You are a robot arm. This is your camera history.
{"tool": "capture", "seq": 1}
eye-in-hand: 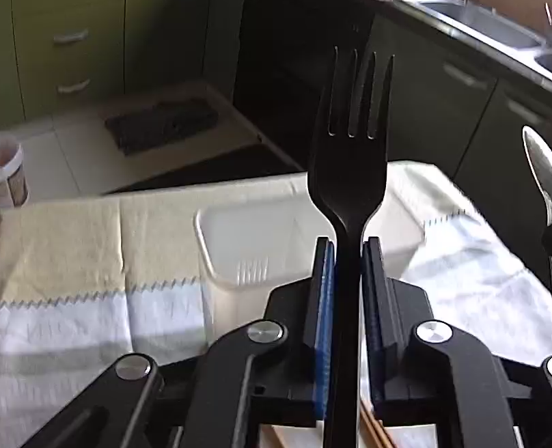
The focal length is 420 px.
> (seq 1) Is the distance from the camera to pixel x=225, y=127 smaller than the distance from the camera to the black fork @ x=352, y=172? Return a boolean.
false
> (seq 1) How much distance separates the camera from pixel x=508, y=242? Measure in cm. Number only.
96.6
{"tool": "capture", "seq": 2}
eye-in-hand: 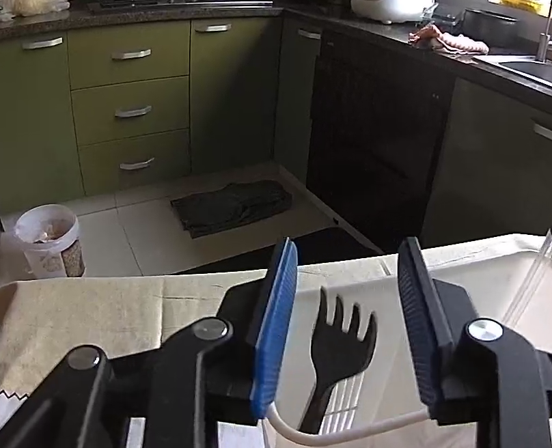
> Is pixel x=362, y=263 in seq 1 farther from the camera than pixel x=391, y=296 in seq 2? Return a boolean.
false
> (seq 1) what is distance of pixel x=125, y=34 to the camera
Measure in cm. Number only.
150.9
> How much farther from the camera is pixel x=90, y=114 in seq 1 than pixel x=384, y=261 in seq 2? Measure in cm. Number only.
126.0
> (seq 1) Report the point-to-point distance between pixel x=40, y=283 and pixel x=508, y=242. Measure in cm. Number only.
101.8
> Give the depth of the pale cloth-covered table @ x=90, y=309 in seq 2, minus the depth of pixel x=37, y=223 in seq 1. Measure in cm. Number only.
-7.5
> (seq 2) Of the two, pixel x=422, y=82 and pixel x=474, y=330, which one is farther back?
pixel x=422, y=82
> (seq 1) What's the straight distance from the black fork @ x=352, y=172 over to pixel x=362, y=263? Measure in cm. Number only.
3.2
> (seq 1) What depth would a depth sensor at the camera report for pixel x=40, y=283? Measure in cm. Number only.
36.8
